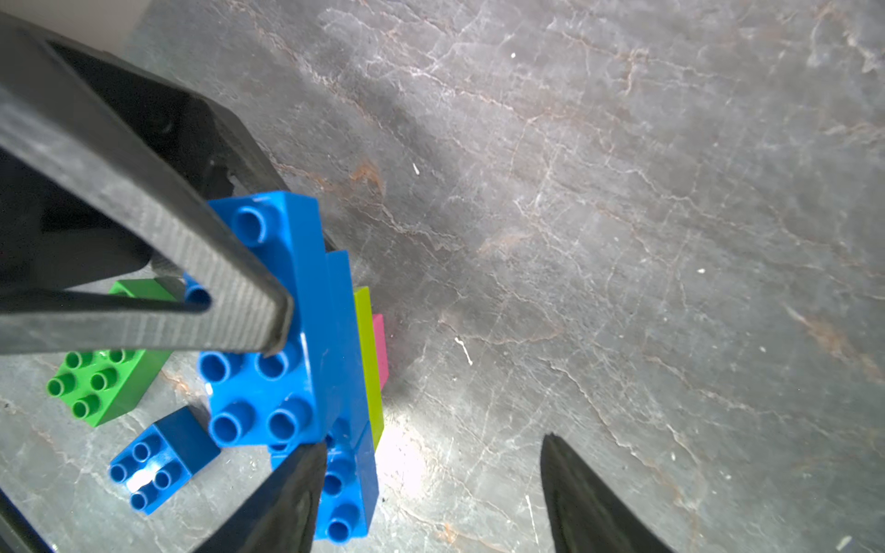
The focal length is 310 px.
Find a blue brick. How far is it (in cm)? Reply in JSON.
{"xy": [173, 448], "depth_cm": 15.4}
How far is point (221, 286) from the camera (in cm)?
6.9
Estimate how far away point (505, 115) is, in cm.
15.7
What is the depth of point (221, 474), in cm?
17.2
